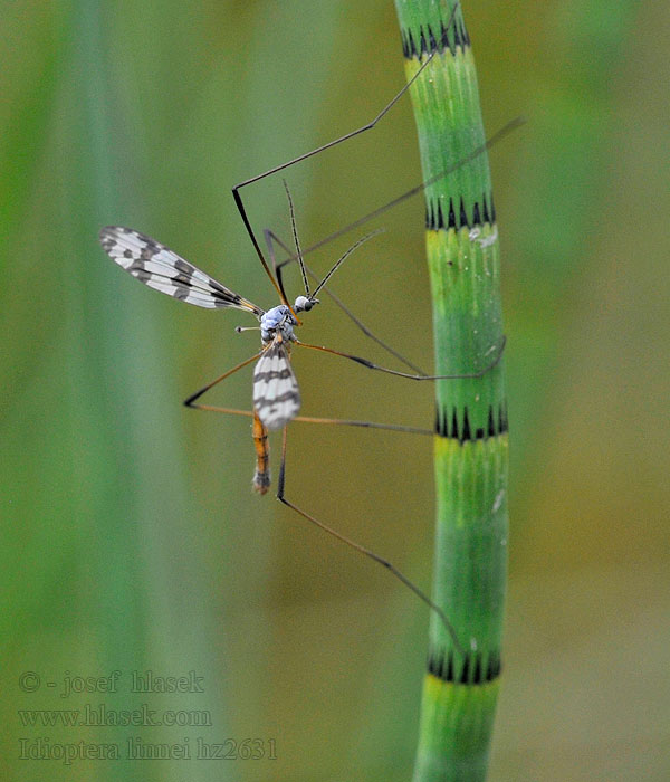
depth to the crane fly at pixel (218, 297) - 2 inches
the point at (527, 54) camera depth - 3 inches
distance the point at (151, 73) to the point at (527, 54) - 1 inch
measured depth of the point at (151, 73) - 2 inches
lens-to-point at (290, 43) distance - 2 inches
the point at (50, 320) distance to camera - 2 inches
